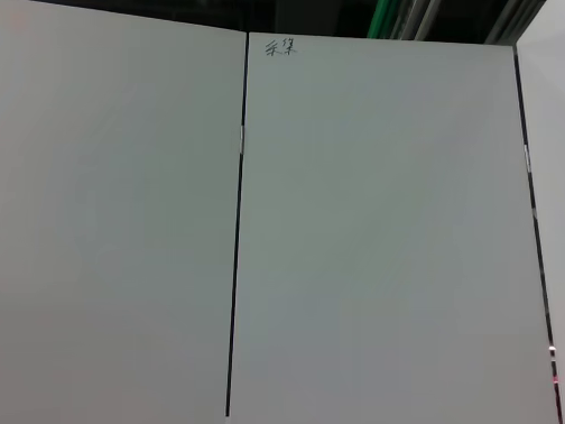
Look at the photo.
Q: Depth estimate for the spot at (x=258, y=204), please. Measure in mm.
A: I'd say 850 millimeters.
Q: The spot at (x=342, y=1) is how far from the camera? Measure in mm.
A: Roughly 2544 millimeters from the viewpoint.
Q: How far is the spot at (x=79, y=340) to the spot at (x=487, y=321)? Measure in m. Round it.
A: Around 0.48 meters, point to point.
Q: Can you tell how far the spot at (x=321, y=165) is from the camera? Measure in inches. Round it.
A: 34 inches from the camera.
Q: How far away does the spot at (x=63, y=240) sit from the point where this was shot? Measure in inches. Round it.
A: About 32 inches from the camera.
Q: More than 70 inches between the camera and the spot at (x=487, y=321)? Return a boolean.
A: False
